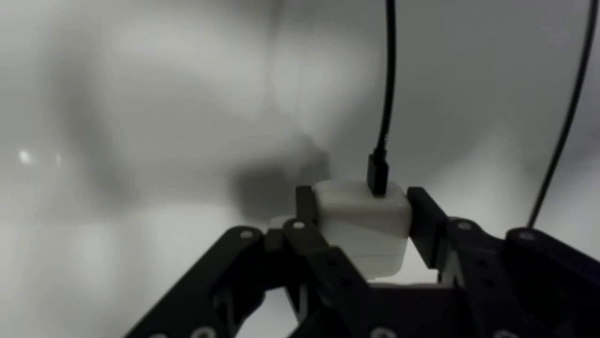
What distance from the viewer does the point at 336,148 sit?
194mm

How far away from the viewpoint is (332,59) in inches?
7.11

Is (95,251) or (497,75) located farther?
(497,75)

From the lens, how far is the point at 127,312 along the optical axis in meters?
0.159

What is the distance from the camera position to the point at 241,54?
158mm

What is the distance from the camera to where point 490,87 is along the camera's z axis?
244 mm

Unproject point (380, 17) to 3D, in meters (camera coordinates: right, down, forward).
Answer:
(0.043, -0.084, 0.189)

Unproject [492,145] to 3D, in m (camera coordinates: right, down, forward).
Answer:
(0.144, -0.019, 0.259)

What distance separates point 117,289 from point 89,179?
5.2 centimetres

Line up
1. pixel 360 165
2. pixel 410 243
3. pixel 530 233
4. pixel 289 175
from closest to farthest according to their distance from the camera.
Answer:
pixel 530 233 → pixel 289 175 → pixel 360 165 → pixel 410 243

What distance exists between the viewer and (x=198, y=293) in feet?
0.295

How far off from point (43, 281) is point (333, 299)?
0.128 meters

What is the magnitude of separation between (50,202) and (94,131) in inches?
1.29

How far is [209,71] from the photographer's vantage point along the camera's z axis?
15.3cm

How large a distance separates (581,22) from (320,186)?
274mm

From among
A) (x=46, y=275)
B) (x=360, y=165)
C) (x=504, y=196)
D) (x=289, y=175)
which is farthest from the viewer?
(x=504, y=196)

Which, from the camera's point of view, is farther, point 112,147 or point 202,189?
point 202,189

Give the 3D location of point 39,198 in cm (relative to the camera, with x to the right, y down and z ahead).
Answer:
(-10.2, 1.1, 13.3)

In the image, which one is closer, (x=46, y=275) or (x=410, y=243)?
(x=46, y=275)

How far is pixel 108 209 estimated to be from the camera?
0.478 feet

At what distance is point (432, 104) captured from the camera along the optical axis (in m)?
0.222

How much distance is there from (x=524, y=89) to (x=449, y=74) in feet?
0.278

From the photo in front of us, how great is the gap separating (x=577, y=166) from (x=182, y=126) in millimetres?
357
